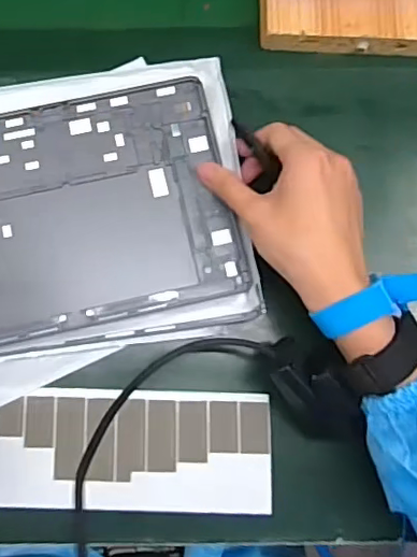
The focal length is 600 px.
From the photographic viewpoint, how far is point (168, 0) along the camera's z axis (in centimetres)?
49.0

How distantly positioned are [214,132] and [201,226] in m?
0.072

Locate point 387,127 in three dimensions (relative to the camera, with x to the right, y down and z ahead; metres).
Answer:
(0.140, -0.121, 0.492)

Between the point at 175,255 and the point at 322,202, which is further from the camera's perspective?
the point at 175,255

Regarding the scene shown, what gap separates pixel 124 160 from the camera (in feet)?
1.446

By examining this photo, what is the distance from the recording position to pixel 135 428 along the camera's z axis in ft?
1.437

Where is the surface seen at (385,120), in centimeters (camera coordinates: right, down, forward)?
(13.9, -12.7, 49.3)

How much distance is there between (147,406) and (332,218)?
185 millimetres

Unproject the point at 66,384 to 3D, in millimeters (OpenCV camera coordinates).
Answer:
(-104, 76, 434)

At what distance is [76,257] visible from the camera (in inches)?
16.89

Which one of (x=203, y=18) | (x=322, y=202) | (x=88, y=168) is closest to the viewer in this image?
(x=322, y=202)

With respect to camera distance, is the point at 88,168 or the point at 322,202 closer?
the point at 322,202

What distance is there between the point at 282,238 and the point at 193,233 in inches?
2.88

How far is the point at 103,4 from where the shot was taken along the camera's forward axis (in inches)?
19.05

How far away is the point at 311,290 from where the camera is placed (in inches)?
15.59

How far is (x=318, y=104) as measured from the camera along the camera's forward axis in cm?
49.0

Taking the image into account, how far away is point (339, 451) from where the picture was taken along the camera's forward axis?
445 millimetres

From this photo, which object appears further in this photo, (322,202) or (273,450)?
(273,450)

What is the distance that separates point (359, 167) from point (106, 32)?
0.232 meters

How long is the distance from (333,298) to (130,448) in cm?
17.7

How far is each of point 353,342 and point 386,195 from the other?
0.146m

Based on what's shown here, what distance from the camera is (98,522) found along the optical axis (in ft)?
1.397

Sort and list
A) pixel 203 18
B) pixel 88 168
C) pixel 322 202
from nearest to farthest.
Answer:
pixel 322 202 → pixel 88 168 → pixel 203 18
